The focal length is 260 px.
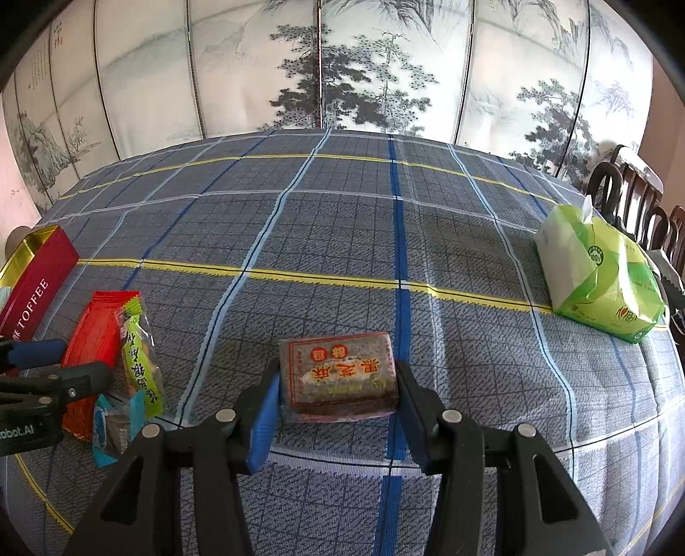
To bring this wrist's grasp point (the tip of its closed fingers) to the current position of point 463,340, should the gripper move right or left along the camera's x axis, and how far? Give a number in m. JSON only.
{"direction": "right", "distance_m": 0.071}

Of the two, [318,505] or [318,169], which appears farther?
[318,169]

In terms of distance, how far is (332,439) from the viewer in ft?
0.344

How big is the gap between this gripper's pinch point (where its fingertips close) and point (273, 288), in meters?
0.067

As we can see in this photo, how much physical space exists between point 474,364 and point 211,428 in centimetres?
12.9

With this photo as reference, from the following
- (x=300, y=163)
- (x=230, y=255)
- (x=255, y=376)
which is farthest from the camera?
(x=300, y=163)

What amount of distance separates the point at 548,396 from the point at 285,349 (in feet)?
0.477

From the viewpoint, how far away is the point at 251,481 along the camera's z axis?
0.296 ft

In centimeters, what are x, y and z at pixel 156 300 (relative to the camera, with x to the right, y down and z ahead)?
(-12.8, 0.3, 15.4)

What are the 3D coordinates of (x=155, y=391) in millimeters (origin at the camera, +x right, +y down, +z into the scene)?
(-95, 50, 106)

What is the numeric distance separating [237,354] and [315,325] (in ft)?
0.152

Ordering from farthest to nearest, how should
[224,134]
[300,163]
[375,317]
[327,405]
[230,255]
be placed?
[224,134] → [300,163] → [230,255] → [375,317] → [327,405]

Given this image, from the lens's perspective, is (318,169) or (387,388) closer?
(387,388)

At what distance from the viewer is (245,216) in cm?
21.5

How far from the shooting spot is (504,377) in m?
0.119

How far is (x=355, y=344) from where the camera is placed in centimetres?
11.1

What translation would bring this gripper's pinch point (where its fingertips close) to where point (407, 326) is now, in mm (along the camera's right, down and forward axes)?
(38, -19, 14)

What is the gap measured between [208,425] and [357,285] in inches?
4.66

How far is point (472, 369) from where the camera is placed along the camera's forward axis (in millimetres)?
125

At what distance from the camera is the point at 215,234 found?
199 millimetres

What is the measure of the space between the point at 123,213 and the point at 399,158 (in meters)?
0.373

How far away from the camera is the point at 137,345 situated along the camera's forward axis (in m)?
0.115

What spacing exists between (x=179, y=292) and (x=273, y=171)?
0.188 metres

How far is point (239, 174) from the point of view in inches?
10.89

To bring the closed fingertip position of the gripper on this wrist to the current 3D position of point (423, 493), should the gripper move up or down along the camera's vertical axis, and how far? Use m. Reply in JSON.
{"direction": "down", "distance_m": 0.050}

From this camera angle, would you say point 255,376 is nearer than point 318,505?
No

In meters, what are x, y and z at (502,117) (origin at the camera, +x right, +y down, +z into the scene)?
(0.600, -0.649, 0.651)
